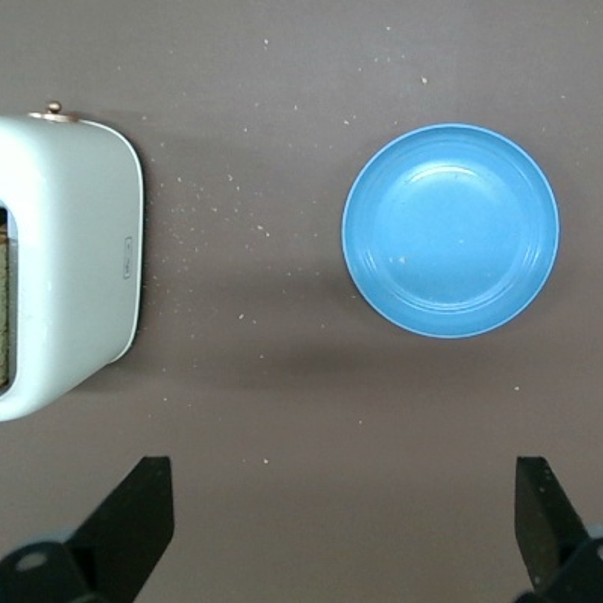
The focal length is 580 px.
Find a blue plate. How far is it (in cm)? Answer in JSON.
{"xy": [448, 211], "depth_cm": 54.8}
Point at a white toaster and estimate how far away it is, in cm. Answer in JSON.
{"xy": [54, 175], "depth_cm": 40.6}
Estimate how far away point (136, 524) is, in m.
0.128
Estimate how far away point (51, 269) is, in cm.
40.7
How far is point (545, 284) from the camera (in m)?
0.566
